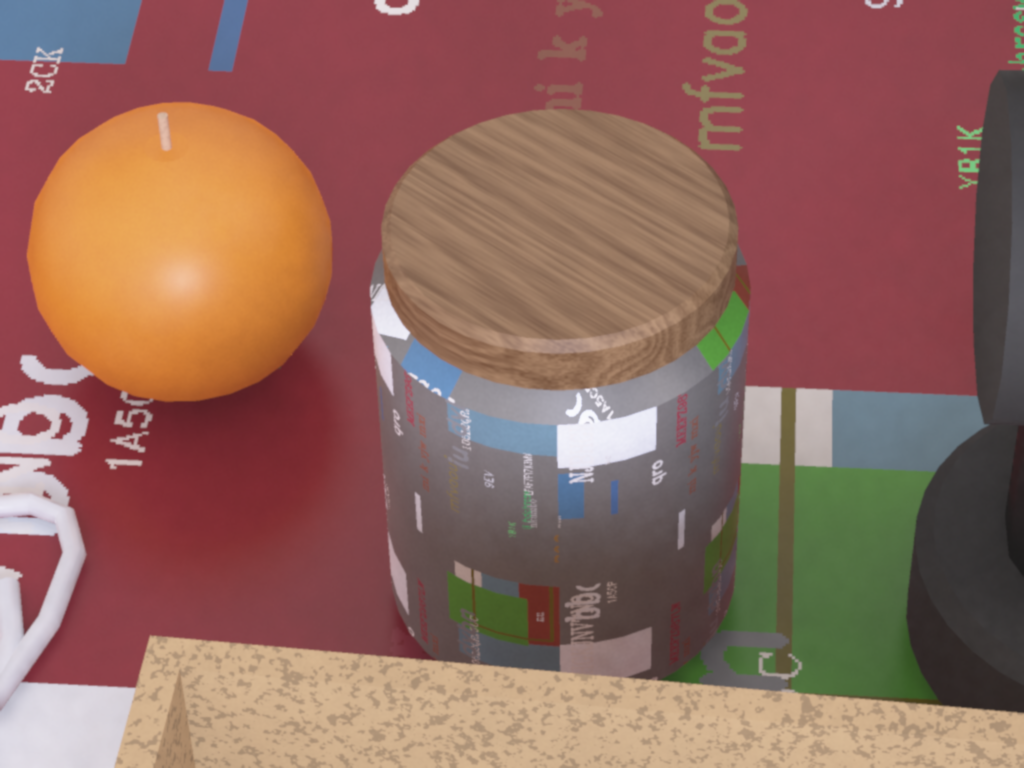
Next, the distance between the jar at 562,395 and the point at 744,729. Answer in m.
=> 0.103
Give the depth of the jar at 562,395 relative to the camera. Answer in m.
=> 0.622
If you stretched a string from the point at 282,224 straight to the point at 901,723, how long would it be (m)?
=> 0.249
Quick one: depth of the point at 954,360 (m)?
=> 0.773
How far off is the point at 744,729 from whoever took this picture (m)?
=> 0.545
